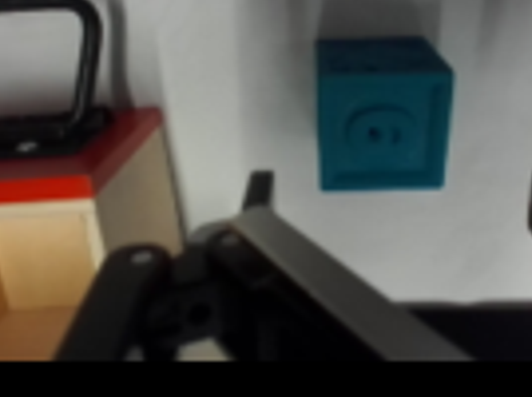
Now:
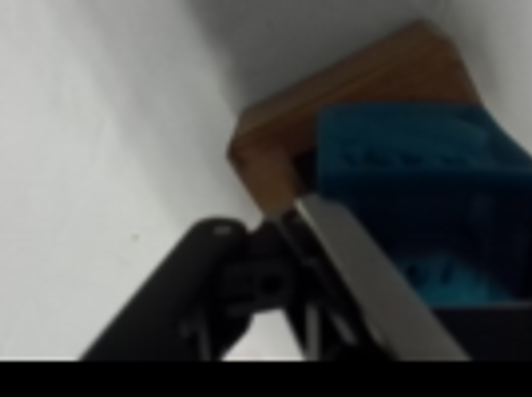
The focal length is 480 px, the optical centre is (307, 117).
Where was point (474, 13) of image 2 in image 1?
out of view
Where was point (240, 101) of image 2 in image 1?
out of view
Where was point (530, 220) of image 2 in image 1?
on the gripper
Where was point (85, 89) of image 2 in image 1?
out of view
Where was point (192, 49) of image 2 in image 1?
out of view
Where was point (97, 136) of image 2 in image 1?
out of view
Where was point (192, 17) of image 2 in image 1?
out of view
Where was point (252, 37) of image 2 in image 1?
out of view
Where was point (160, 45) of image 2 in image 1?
out of view
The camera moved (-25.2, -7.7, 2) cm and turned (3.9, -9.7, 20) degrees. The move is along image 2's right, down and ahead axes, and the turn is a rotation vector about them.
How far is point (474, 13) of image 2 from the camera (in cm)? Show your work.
In image 1: out of view, so can't triangulate
Depth by eye ≈ 18.6 cm
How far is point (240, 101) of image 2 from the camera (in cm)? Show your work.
In image 1: out of view, so can't triangulate
Depth by eye ≈ 20.1 cm
